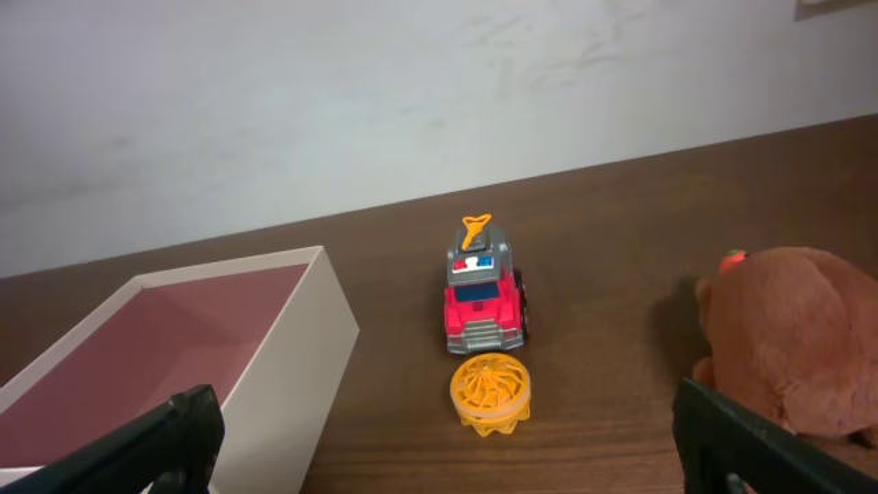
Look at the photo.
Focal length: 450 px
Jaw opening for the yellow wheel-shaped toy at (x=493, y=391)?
49 millimeters
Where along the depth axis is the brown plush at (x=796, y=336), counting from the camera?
207 millimeters
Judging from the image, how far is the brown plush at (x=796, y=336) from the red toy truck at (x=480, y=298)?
180 millimeters
